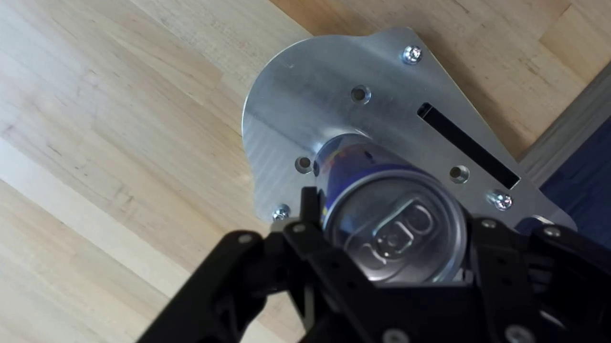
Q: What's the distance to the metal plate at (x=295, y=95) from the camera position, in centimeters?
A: About 26.9 centimeters from the camera.
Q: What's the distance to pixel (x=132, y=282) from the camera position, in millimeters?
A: Maybe 333 millimeters.
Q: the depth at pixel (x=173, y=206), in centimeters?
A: It's roughly 31.5 centimeters from the lens.
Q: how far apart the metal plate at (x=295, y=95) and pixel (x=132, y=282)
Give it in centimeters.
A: I get 23.8 centimeters.
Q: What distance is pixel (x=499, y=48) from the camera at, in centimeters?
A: I'd estimate 27.3 centimeters.
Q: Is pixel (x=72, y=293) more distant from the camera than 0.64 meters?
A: no
